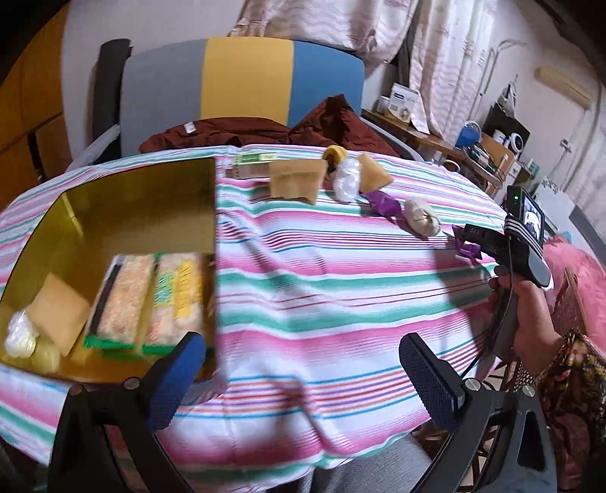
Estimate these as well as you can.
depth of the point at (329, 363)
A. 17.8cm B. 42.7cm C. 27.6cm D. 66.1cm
A
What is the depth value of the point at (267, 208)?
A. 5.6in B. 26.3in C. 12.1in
C
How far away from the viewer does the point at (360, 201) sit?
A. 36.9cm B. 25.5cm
A
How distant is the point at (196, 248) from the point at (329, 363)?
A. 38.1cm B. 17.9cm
B
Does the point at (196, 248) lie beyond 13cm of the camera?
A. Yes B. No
A
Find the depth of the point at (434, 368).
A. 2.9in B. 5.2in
A
